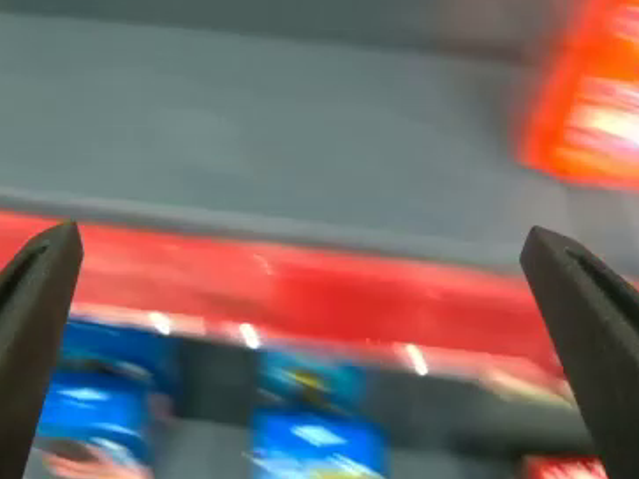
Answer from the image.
**From the camera, how far is the spot at (319, 99) (cm)?**
about 27.0cm

**Give me the range from the camera to the spot at (558, 14). (in cm)**
about 33.1cm

**Has the spot at (166, 132) got more than 10cm of space between it and the camera? Return a boolean.**
true

**What's the camera's distance to the spot at (419, 289) (cm)?**
about 21.2cm

**What is the Euclidean distance between the spot at (558, 14) and the spot at (166, 132) (cm)?**
about 22.5cm

